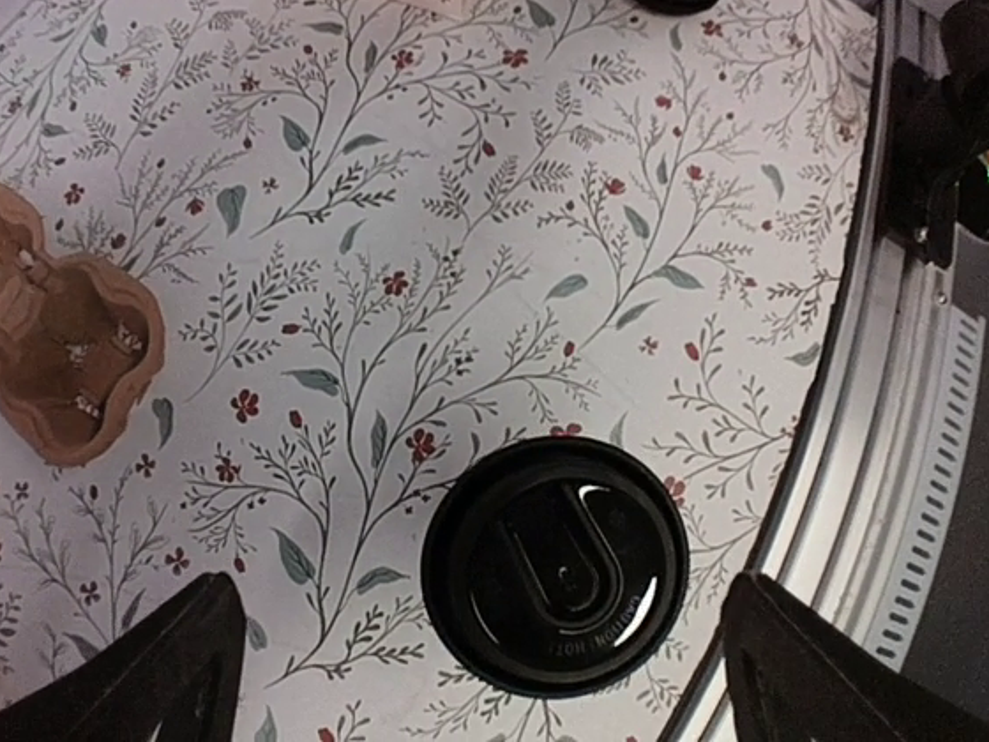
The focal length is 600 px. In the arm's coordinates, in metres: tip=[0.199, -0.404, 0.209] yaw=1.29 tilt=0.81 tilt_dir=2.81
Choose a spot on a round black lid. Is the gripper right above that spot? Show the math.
Round black lid: pixel (553, 548)
Going straight down, the gripper lands at: (468, 577)
Error right in the picture: about 0.026 m
Error up in the picture: about 0.008 m
Picture right, in the arm's axes = (cos(yaw), sin(yaw)) = (cos(1.29), sin(1.29)) = (0.277, 0.961)
Picture up, in the arm's axes = (-sin(yaw), cos(yaw)) = (-0.961, 0.277)
Move = error right * picture right + error up * picture up = 0.026 * (0.277, 0.961) + 0.008 * (-0.961, 0.277) = (0.000, 0.027) m
Target = tip + move = (0.199, -0.404) + (0.000, 0.027) = (0.199, -0.377) m
Distance to move = sqrt(0.000^2 + 0.027^2) = 0.027 m
Lined up (within 0.02 m)? 0.027 >= 0.02, so no
